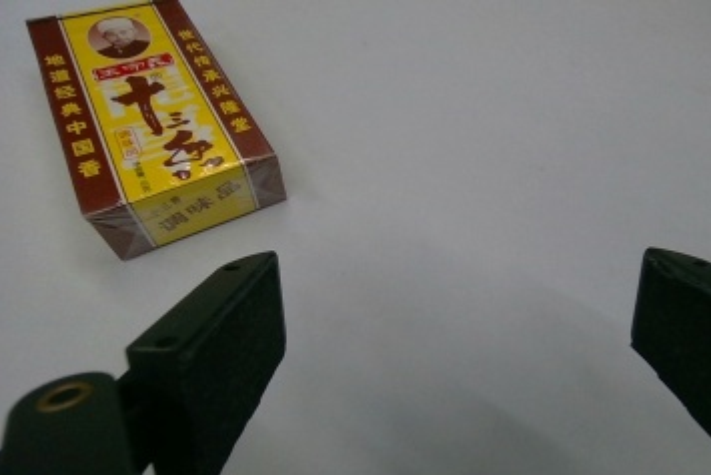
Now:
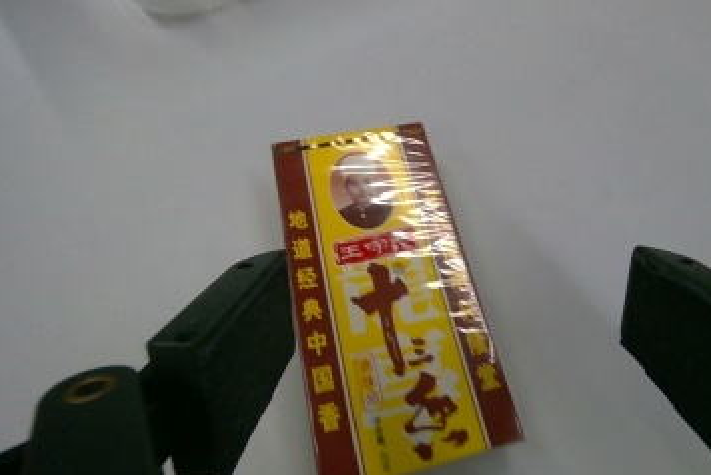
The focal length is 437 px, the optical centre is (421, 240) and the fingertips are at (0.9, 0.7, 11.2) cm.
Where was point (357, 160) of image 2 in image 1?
[114, 21]
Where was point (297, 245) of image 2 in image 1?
[54, 75]
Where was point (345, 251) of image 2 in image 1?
[103, 73]
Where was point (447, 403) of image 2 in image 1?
[204, 144]
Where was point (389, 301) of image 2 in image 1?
[148, 95]
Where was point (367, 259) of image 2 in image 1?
[125, 75]
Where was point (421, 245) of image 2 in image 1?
[177, 61]
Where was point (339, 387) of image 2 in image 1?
[99, 150]
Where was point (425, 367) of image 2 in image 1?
[182, 127]
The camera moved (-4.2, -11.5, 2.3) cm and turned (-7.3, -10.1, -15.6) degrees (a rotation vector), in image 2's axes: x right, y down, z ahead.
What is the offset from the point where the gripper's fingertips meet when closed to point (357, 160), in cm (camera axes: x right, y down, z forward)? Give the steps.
Same point in image 1: (114, 21)
Lens distortion: small
Without the rotation = (114, 21) rotated by (7.3, 10.1, 15.6) degrees = (271, -95)
Parallax in y = -95 - 160 = -255 px
Pixels from centre = -95 - 240 = -335 px
Depth = (focal length * move down - pixels from centre * move ahead) / parallax = (437 * (-11.5) - (-335) * 2.3) / (-255) = (-5025.5 - (-770.5)) / (-255) = -4255 / (-255) = 16.7 cm
Right of the camera = (x - centre x) * depth / focal length = (357 - 421) * 16.7 / 437 = -2.4 cm
Down from the camera = (y - centre y) * depth / focal length = (160 - 240) * 16.7 / 437 = -3.1 cm
Offset = (right, down, depth) - fingertips = (-2.4, -3.1, 16.7) - (0.9, 0.7, 11.2) = (-3.3, -3.8, 5.5) cm
If I closed now, would that point be between the fingertips? no
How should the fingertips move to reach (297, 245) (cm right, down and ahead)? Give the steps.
Same point in image 1: (54, 75)
Lens distortion: small
Without the rotation = (54, 75) rotated by (7.3, 10.1, 15.6) degrees = (209, -49)
Parallax in y = -49 - 245 = -294 px
Pixels from centre = -49 - 240 = -289 px
Depth = (focal length * move down - pixels from centre * move ahead) / parallax = (437 * (-11.5) - (-289) * 2.3) / (-294) = (-5025.5 - (-664.7)) / (-294) = -4360.8 / (-294) = 14.8 cm
Right of the camera = (x - centre x) * depth / focal length = (297 - 421) * 14.8 / 437 = -4.2 cm
Down from the camera = (y - centre y) * depth / focal length = (245 - 240) * 14.8 / 437 = 0.2 cm
Offset = (right, down, depth) - fingertips = (-4.2, 0.2, 14.8) - (0.9, 0.7, 11.2) = (-5.1, -0.5, 3.6) cm
If I closed now, would that point be between the fingertips? no
